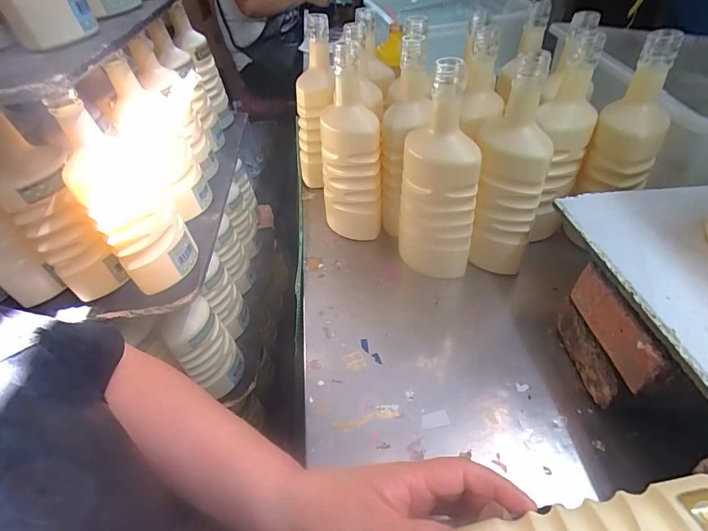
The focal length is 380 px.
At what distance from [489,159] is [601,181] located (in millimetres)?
161

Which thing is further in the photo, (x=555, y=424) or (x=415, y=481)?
(x=555, y=424)

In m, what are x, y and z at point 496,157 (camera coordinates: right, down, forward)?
(0.156, -0.118, 0.413)

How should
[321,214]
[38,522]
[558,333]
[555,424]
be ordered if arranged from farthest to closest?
[321,214]
[558,333]
[555,424]
[38,522]

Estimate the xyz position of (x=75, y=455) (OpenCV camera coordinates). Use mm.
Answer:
(-158, 108, 215)

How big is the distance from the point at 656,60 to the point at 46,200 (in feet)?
2.131

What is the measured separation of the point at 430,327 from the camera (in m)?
0.457

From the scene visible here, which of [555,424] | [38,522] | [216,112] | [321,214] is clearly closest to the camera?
[38,522]

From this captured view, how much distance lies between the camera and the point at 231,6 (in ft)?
3.674

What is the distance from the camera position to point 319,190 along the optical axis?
65.6cm

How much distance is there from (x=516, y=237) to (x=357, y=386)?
0.261 meters

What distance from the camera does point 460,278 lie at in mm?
516

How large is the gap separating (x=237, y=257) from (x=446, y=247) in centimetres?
47.4

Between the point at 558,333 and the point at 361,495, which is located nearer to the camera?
the point at 361,495

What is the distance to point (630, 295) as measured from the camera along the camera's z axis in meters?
0.320

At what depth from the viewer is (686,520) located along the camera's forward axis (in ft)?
0.596

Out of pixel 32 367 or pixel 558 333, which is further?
pixel 558 333

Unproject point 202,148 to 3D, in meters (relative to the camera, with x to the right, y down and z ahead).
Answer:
(-0.258, -0.201, 0.645)

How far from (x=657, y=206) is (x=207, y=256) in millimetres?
556

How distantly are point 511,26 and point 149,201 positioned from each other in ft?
2.551

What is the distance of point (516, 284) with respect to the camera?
508 mm

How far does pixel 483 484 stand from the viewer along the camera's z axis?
23.3cm

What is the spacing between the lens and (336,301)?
19.34 inches
